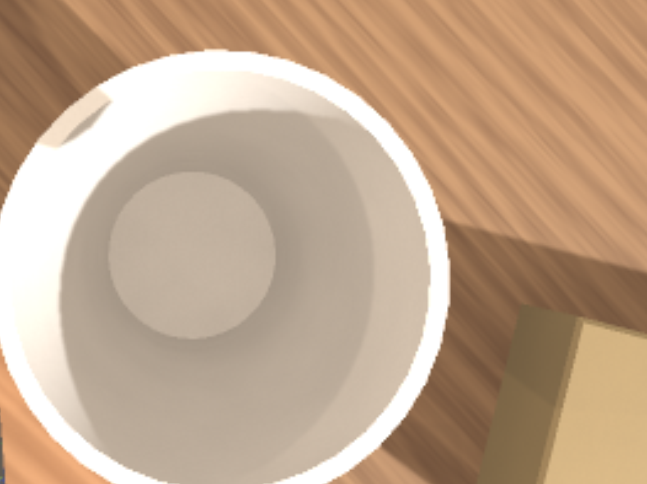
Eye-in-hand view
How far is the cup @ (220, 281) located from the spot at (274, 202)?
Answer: 29 millimeters.
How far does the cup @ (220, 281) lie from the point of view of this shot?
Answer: 249 millimeters.
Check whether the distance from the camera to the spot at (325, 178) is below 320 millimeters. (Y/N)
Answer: Y.
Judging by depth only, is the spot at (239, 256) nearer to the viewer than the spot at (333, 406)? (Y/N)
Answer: N.
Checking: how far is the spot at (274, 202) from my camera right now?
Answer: 235 millimeters.
